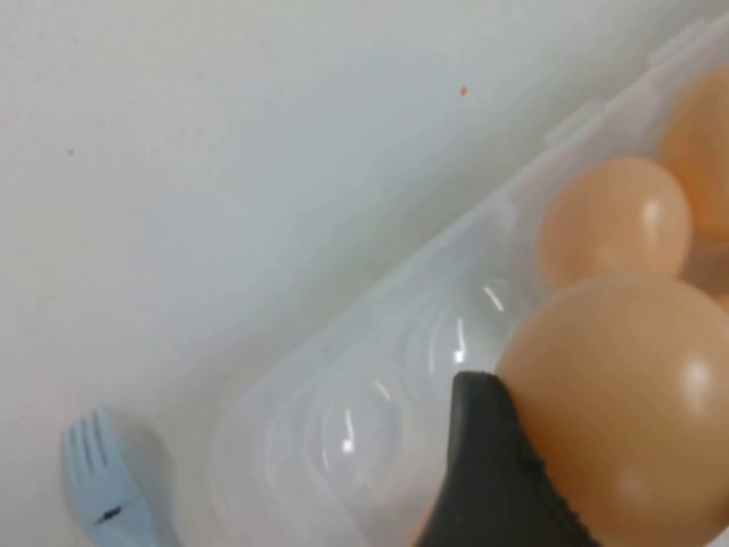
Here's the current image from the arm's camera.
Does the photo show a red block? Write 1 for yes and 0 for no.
0
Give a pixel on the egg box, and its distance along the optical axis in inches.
(376, 342), 9.6 inches
